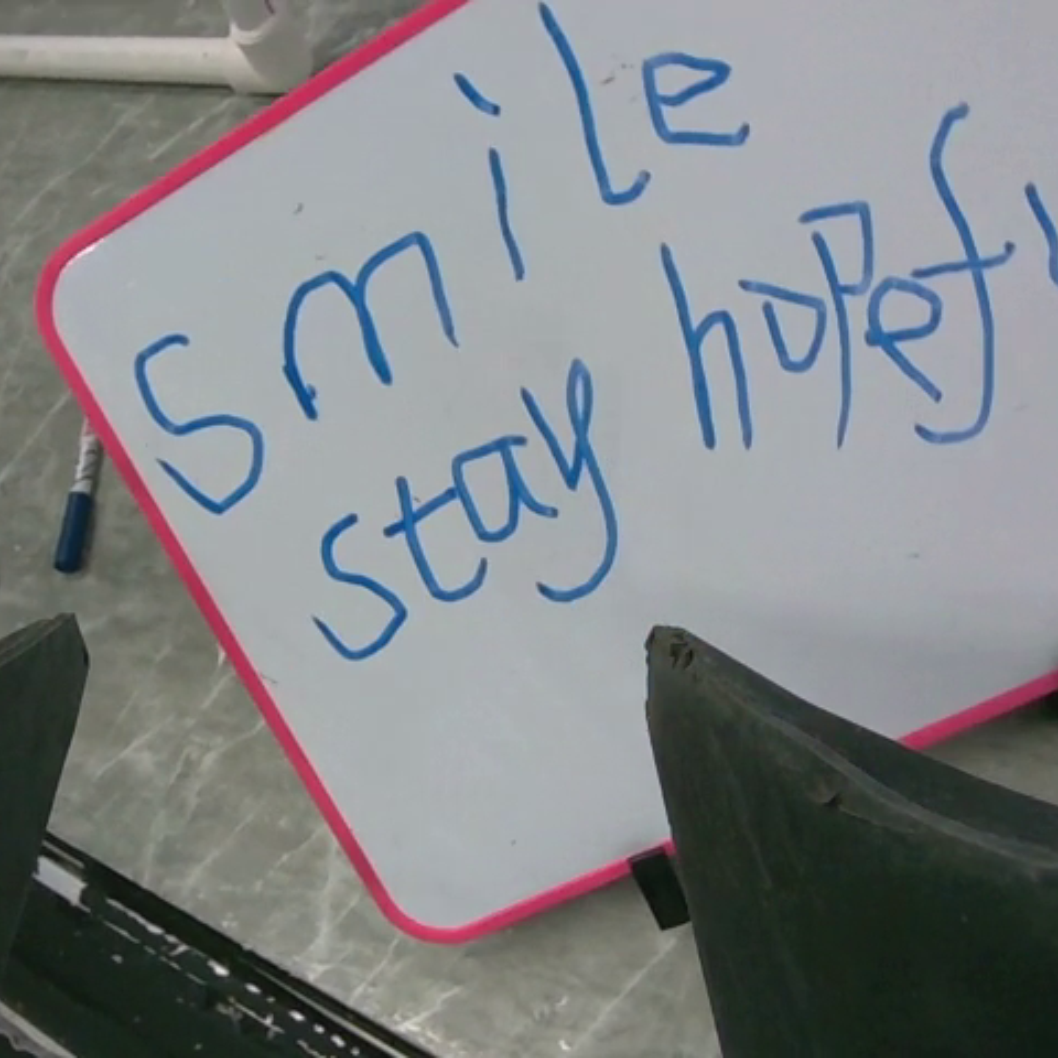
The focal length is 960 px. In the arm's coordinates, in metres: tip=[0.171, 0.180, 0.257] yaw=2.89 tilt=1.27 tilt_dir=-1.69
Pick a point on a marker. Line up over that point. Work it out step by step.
Marker: at (69, 556)
Going straight down, the gripper lands at: (610, 784)
Error right in the image: about -0.271 m
Error up in the image: about 0.126 m
Image right, in the arm's axes = (cos(yaw), sin(yaw)) = (cos(2.89), sin(2.89)) = (-0.969, 0.249)
Image up, in the arm's axes = (-sin(yaw), cos(yaw)) = (-0.249, -0.969)
Move = error right * image right + error up * image up = -0.271 * (-0.969, 0.249) + 0.126 * (-0.249, -0.969) = (0.231, -0.190) m
Target = tip + move = (0.171, 0.180) + (0.231, -0.190) = (0.402, -0.010) m
Distance to move = sqrt(0.231^2 + (-0.190)^2) = 0.299 m
Lined up already (within 0.02 m)? 0.299 >= 0.02, so no
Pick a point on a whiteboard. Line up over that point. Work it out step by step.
Whiteboard: at (814, 373)
Going straight down, the gripper lands at: (610, 784)
Error right in the image: about 0.081 m
Error up in the image: about 0.114 m
Image right, in the arm's axes = (cos(yaw), sin(yaw)) = (cos(2.89), sin(2.89)) = (-0.969, 0.249)
Image up, in the arm's axes = (-sin(yaw), cos(yaw)) = (-0.249, -0.969)
Move = error right * image right + error up * image up = 0.081 * (-0.969, 0.249) + 0.114 * (-0.249, -0.969) = (-0.107, -0.090) m
Target = tip + move = (0.171, 0.180) + (-0.107, -0.090) = (0.064, 0.090) m
Distance to move = sqrt((-0.107)^2 + (-0.090)^2) = 0.140 m
Lined up already (within 0.02 m)? 0.140 >= 0.02, so no
